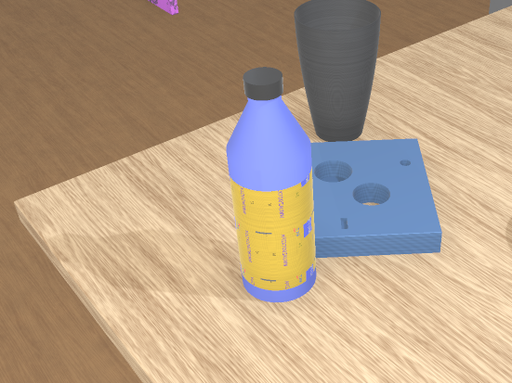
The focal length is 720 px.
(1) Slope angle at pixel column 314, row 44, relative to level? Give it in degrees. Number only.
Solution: 87
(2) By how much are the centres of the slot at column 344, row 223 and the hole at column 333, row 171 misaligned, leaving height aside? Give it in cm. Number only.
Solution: 9
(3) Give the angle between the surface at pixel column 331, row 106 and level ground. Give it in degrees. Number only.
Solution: 81
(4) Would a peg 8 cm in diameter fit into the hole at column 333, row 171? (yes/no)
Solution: no
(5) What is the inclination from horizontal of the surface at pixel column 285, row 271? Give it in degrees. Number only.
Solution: 90
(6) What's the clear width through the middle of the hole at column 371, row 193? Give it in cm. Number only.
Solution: 4
